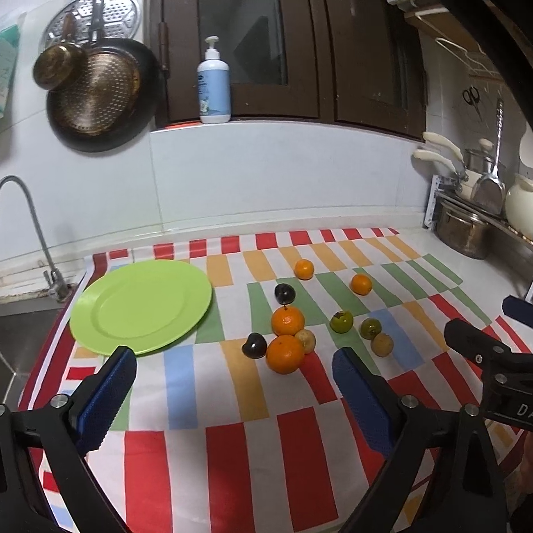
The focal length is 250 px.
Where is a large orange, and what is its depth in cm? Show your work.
Location: (285, 354)
Edge pixels: (276, 372), (294, 337)
Apparent size = √((294 - 276)² + (372 - 337)²) = 39 px
Actual size ≈ 4.0 cm
Distance from the camera = focal length · actual size / apparent size = 250 · 4.0 / 39 = 25.6 cm
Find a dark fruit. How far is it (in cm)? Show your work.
Location: (253, 348)
Edge pixels: (249, 357), (262, 335)
Apparent size = √((262 - 249)² + (357 - 335)²) = 26 px
Actual size ≈ 2.7 cm
Distance from the camera = focal length · actual size / apparent size = 250 · 2.7 / 26 = 26.0 cm
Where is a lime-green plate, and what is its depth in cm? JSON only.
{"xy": [142, 306], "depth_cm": 35.3}
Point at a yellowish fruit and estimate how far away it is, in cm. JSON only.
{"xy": [306, 337], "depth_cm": 26.5}
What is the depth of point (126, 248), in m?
0.47
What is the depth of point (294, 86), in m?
0.42
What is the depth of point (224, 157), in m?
0.43
